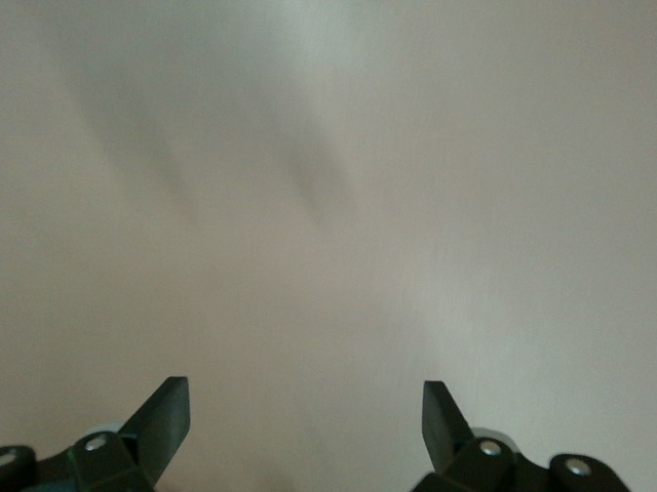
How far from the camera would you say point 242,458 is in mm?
348

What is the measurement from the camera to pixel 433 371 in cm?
32.6

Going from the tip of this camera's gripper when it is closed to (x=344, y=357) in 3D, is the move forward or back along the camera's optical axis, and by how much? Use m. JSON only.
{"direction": "forward", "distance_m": 0.163}

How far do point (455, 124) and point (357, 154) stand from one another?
0.245 ft

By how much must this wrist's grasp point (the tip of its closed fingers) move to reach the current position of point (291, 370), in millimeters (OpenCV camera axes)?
(-24, 38, 167)

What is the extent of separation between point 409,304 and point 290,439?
0.157 metres

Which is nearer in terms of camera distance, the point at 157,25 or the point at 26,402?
the point at 157,25

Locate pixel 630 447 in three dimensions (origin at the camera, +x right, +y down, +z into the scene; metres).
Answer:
(0.250, 0.165, 0.331)

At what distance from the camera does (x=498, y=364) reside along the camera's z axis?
32.3cm

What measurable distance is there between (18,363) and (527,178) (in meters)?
0.445

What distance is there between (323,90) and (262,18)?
6.7cm

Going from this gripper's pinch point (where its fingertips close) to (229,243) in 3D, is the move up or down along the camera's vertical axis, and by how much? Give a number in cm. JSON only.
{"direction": "up", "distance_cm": 6.8}

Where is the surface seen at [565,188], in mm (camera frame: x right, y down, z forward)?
(176, -47, 297)

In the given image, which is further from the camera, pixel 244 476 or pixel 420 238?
pixel 244 476

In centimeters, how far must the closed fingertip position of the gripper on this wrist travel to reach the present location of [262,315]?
16.7

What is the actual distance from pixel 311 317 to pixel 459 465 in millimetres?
232

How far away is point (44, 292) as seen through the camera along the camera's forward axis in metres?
0.328

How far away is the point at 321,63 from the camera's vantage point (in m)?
0.289

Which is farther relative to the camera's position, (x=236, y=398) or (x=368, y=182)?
(x=236, y=398)

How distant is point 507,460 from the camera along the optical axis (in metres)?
0.099

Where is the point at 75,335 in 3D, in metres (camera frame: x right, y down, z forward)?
(-0.217, 0.072, 0.334)

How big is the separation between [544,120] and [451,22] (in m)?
0.098

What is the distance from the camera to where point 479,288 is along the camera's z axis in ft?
1.027

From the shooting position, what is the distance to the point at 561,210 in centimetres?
30.0

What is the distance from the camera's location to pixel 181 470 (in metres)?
0.352
